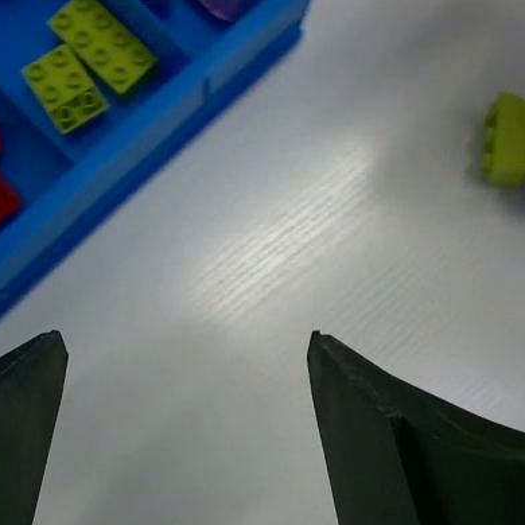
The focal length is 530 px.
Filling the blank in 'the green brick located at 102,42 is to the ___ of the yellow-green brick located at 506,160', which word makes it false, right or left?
right
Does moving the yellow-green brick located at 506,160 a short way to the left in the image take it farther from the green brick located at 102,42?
no
